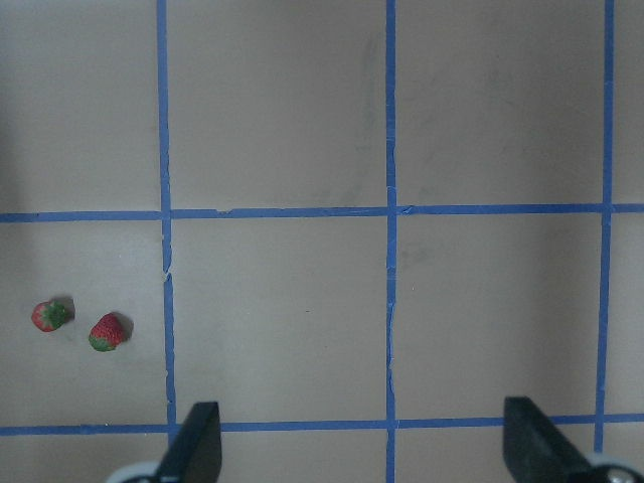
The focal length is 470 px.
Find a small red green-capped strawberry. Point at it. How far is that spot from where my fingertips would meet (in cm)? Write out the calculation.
Where the fingertips would meet: at (358, 411), depth ≈ 16.0 cm
Small red green-capped strawberry: at (108, 334), depth ≈ 48.5 cm
Ahead = object depth - fingertip depth = 48.5 - 16.0 = 32.5 cm
Right of the fingertips ≈ -23.6 cm
Down from the fingertips ≈ 3.7 cm
Total distance = √(ahead² + right² + down²) = √(32.5² + (-23.6)² + 3.7²) = 40.3 cm
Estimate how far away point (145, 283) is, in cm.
50.8
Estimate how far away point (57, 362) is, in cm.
51.3
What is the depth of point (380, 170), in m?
0.50
